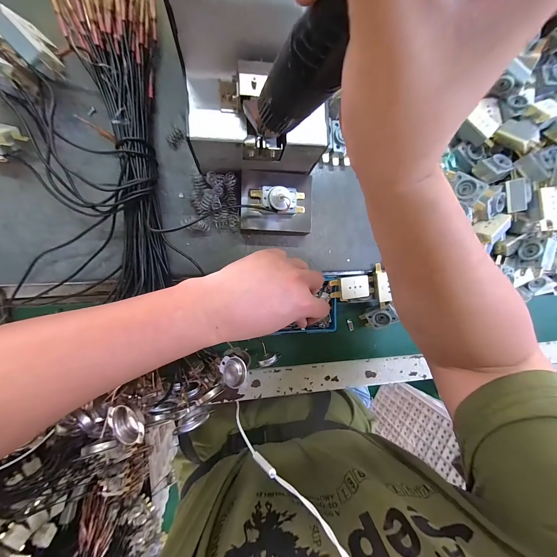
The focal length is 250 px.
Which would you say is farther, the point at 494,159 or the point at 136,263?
the point at 494,159

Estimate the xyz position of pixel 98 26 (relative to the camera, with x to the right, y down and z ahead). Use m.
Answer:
(-0.171, -0.241, 0.238)

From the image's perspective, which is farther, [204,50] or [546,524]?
[204,50]

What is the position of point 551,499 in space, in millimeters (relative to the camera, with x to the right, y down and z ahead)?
(168, 136, 153)

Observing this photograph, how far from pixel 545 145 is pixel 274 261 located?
1.214 feet

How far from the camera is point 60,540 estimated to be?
557 mm

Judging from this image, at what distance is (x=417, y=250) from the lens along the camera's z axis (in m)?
0.159

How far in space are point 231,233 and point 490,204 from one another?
31.0cm

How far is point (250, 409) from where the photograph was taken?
1.138 ft

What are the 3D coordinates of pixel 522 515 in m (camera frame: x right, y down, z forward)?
(0.154, 0.150, 0.158)

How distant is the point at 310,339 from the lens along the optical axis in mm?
349

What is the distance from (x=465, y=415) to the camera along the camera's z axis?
0.693 feet

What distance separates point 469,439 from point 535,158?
32.5 cm

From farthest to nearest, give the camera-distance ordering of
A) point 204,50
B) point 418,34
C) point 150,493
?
point 150,493, point 204,50, point 418,34

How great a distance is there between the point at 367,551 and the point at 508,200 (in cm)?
38.1

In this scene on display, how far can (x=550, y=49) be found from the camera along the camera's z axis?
315 mm

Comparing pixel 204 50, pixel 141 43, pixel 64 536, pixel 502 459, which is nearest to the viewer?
pixel 502 459

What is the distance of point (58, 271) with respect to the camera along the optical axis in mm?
270

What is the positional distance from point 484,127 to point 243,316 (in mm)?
369

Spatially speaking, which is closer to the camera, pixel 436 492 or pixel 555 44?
pixel 436 492

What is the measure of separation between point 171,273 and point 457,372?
306 millimetres

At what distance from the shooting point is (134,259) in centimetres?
25.5

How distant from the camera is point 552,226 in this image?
298 mm
